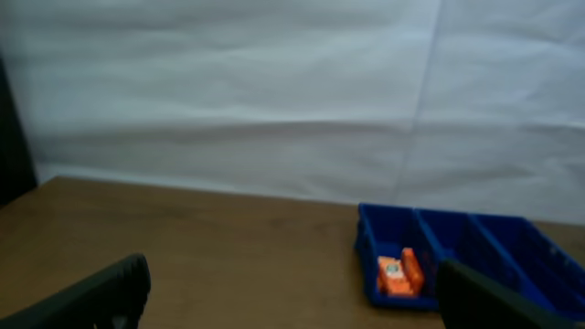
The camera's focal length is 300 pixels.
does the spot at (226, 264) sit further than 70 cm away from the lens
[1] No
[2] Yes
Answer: 1
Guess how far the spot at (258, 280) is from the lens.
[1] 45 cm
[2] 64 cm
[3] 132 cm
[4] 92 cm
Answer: 1
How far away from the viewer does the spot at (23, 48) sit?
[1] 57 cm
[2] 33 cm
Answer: 1
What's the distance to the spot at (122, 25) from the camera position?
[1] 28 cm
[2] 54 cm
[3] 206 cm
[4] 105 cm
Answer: 2
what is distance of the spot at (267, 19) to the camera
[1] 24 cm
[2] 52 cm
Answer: 2
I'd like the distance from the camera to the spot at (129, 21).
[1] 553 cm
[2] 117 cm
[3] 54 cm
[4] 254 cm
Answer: 3
